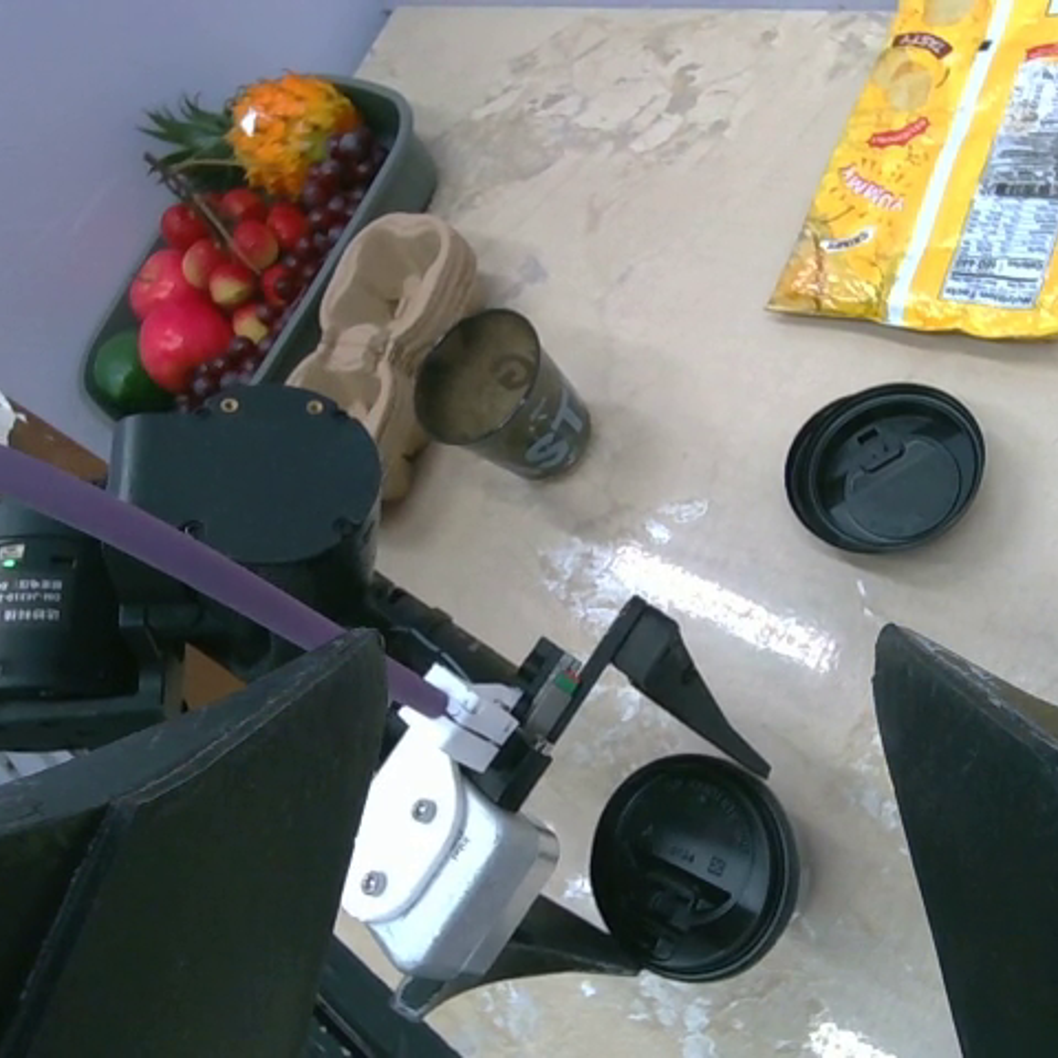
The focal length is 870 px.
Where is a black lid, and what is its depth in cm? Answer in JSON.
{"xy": [693, 869], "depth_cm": 34.7}
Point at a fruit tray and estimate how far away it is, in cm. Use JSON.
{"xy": [404, 186], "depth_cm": 68.9}
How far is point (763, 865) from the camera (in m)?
0.336
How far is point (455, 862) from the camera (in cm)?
19.7
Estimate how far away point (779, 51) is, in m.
0.614
